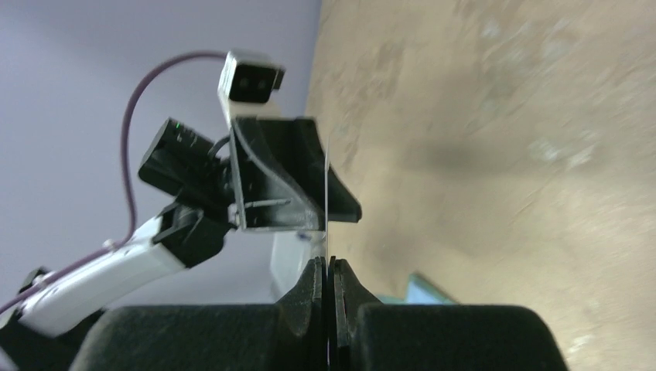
Comparing the spot at pixel x=455, y=182 and the spot at pixel x=240, y=44, the smaller distance from the camera belongs to the spot at pixel x=455, y=182.
The spot at pixel x=563, y=282 appears at a camera distance of 8.8 in.
Of the pair the spot at pixel x=169, y=234 and the spot at pixel x=158, y=124, the one farther out is the spot at pixel x=158, y=124.
